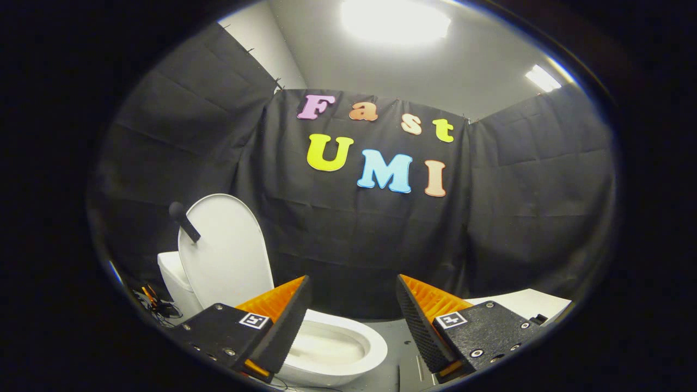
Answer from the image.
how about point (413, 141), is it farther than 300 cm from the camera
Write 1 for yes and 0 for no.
0
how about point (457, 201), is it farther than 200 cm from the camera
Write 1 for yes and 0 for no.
0
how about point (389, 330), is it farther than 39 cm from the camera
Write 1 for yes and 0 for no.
1
